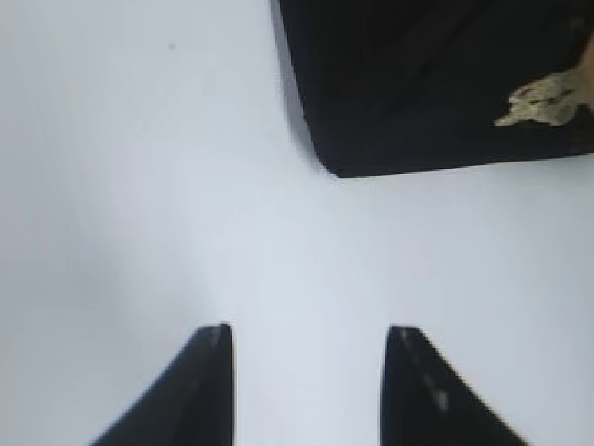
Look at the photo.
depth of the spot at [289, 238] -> around 28.4 centimetres
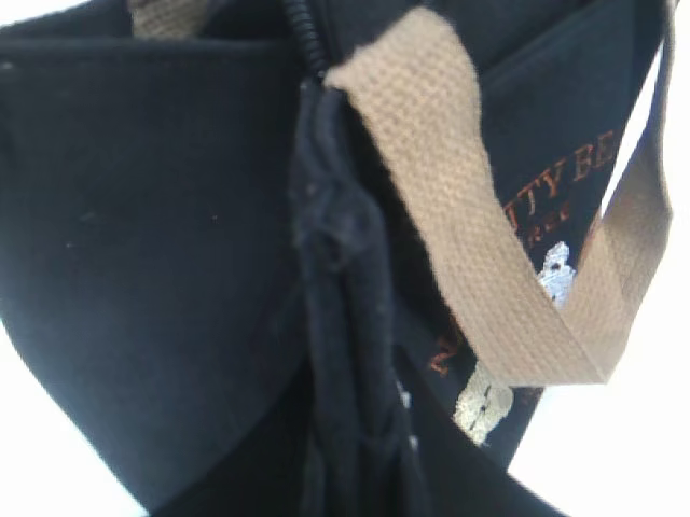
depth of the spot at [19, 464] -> around 22.0 centimetres
